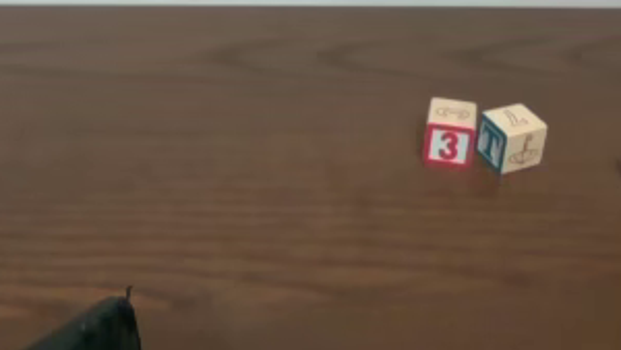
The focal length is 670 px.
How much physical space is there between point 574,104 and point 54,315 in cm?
35.7

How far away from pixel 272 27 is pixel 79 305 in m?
0.308

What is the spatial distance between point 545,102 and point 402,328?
237 millimetres

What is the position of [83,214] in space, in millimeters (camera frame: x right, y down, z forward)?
(-119, 20, 379)

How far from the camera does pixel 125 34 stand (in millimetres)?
551

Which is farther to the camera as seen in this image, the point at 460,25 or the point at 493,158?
the point at 460,25

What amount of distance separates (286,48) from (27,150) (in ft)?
0.669

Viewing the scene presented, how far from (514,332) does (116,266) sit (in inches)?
7.61

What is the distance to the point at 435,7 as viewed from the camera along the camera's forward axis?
1.978ft

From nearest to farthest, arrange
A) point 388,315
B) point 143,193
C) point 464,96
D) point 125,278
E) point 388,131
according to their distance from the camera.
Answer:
point 388,315 → point 125,278 → point 143,193 → point 388,131 → point 464,96

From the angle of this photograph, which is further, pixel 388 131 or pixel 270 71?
pixel 270 71

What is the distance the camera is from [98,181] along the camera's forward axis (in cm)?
40.2

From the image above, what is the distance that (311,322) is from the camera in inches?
12.52

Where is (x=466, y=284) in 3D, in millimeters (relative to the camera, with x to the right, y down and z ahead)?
(78, 54, 335)

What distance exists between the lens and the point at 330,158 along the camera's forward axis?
42.0 centimetres

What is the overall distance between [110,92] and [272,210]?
0.172 m

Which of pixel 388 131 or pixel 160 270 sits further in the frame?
pixel 388 131

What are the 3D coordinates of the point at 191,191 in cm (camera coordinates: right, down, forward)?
(-6.6, 0.8, 39.5)

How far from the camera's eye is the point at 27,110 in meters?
0.460

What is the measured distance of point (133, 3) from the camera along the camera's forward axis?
599mm

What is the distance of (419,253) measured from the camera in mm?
352

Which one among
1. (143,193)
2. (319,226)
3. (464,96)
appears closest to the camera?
(319,226)

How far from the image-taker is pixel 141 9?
0.593 meters
